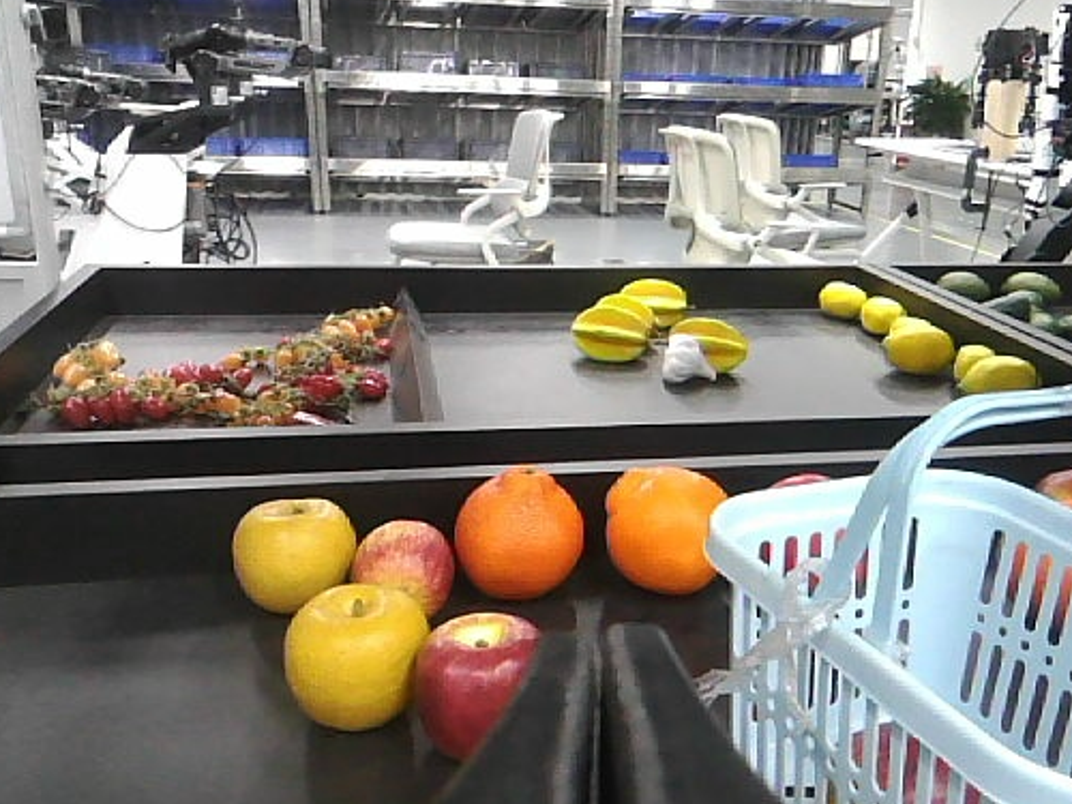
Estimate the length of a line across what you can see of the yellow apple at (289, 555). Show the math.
Actual size ≈ 7.8 cm
Edges: (232, 555), (352, 555)
Apparent size = 352 - 232 = 120 px
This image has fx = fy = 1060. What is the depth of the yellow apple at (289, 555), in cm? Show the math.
Distance = focal length * actual size / apparent size = 1060 * 7.8 / 120 = 68.9 cm
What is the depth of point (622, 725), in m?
0.094
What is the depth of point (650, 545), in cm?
74.9
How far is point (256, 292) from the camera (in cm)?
150.3
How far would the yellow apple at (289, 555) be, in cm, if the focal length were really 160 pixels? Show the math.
Distance = focal length * actual size / apparent size = 160 * 7.8 / 120 = 10.4 cm
